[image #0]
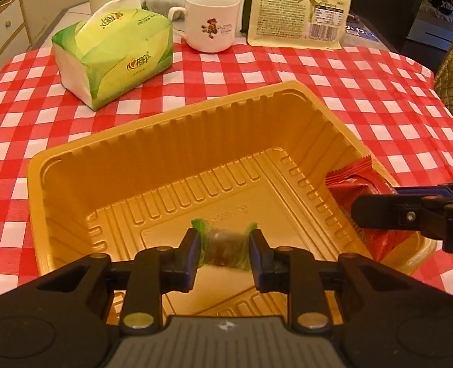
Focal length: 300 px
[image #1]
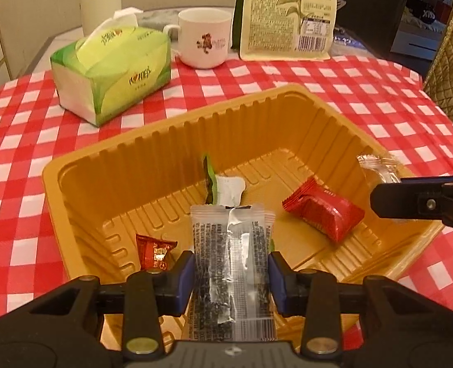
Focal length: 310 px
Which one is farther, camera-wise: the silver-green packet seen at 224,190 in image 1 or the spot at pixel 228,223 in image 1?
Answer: the silver-green packet seen at 224,190 in image 1
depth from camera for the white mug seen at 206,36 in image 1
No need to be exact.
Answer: 42 centimetres
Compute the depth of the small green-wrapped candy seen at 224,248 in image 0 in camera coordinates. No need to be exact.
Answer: 15 centimetres
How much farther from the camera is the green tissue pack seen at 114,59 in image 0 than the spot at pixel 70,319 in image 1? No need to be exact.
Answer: 23 centimetres
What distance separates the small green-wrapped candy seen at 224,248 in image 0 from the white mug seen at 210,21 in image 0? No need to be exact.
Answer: 35 centimetres
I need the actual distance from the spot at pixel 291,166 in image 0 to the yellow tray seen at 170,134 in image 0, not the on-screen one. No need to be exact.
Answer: 13 centimetres
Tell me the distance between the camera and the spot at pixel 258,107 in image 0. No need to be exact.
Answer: 28 centimetres
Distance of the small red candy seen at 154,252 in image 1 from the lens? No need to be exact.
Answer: 22 centimetres
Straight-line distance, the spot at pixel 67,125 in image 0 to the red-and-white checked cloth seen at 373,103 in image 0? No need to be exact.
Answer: 43 centimetres
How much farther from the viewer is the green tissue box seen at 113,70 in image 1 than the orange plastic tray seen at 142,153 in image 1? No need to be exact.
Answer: 7 centimetres
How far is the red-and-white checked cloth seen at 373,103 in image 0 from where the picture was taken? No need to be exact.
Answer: 41 centimetres
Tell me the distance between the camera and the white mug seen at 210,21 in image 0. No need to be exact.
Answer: 38 centimetres
